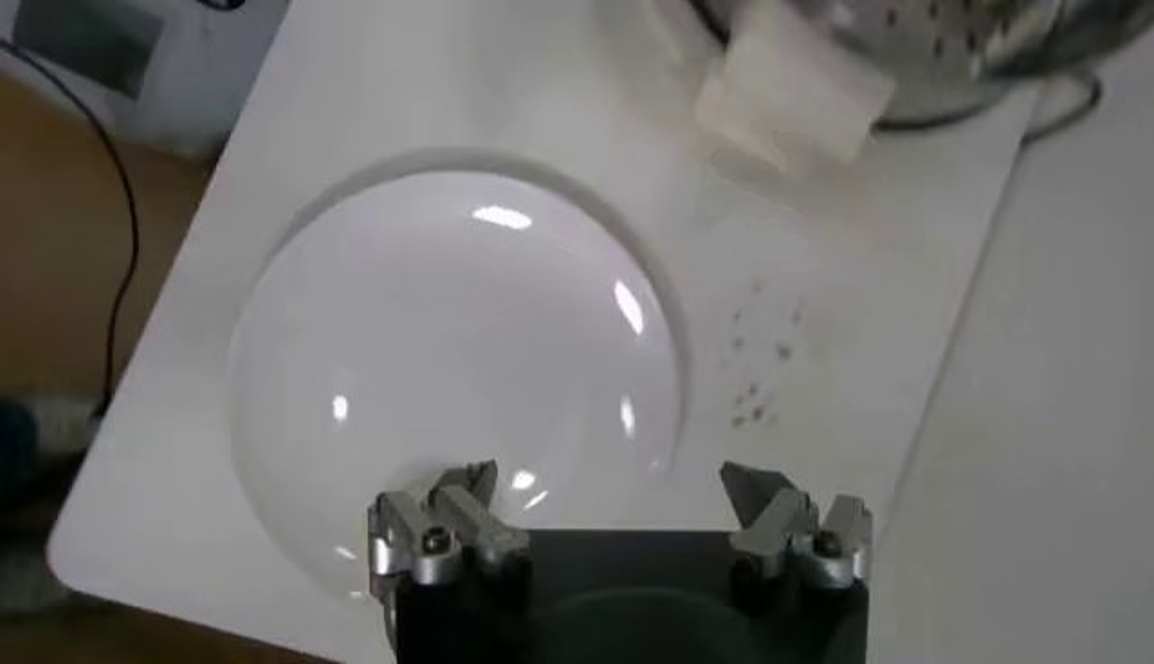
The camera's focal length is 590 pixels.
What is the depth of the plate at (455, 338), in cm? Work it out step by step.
Actual size ~ 31.3 cm
Edges: (232, 429), (660, 308)
Size in pixels = sqrt((660 - 232)**2 + (429 - 308)**2) = 445 px
Distance = focal length * actual size / size in pixels = 590 * 31.3 / 445 = 41.5 cm
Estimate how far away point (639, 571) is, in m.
0.151
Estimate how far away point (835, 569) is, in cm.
14.5
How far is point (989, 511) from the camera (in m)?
0.530
